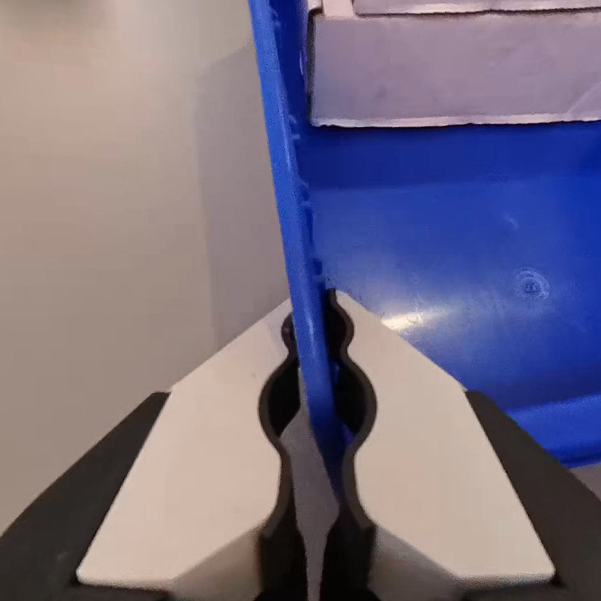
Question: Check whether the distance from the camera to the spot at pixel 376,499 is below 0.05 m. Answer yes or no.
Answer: no

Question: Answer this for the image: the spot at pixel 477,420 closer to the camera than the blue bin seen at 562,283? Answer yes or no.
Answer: yes

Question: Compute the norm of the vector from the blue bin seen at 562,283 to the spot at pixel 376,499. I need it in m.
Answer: 0.179

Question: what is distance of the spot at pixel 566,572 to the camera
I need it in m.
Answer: 0.059

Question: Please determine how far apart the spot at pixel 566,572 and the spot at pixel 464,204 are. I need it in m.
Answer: 0.193

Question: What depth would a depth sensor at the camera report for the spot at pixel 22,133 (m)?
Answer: 0.284

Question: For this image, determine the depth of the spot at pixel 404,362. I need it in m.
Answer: 0.103

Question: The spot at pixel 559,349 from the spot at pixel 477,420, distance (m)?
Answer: 0.134

